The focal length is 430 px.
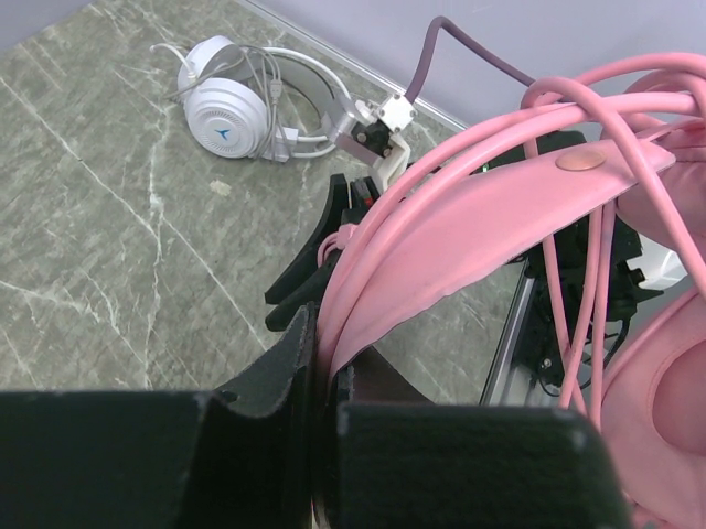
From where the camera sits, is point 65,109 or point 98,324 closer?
point 98,324

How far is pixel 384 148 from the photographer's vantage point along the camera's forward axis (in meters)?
0.269

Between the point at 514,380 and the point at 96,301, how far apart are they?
46.5 cm

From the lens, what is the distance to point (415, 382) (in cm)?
47.6

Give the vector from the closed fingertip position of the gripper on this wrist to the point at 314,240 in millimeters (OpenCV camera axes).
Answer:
(-22, -38, 187)

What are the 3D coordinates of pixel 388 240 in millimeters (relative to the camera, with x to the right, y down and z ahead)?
(9, -6, 104)

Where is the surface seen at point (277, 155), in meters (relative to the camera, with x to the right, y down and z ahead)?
(-0.091, -0.136, 0.528)

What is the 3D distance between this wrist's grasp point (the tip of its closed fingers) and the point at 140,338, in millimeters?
341

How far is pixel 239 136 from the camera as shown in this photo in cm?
49.2

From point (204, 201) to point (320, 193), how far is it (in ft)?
0.467

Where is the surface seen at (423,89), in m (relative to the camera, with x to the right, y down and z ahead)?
(0.122, -0.302, 0.732)

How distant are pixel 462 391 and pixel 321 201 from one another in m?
0.286

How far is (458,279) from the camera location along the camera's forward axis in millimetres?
93

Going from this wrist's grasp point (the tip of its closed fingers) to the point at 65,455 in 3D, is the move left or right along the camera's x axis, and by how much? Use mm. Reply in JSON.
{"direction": "left", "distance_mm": 16}

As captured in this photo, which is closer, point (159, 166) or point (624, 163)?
point (624, 163)

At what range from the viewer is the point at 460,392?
1.591ft

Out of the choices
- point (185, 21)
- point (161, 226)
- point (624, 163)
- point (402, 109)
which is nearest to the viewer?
point (624, 163)

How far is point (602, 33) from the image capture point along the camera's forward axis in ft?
1.836

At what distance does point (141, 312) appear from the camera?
0.431 m

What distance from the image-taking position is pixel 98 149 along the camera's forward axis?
499 mm

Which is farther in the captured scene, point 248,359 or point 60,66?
point 60,66

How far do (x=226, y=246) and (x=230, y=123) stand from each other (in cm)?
13.6

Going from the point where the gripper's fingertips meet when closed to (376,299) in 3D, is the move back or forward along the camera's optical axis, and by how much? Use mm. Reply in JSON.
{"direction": "back", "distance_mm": 47}

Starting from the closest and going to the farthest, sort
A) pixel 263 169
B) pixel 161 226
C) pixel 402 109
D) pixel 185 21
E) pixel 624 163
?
pixel 624 163 < pixel 402 109 < pixel 161 226 < pixel 263 169 < pixel 185 21

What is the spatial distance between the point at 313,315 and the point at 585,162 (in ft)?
0.280

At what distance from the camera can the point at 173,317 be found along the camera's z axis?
437 mm

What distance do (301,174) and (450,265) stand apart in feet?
1.604
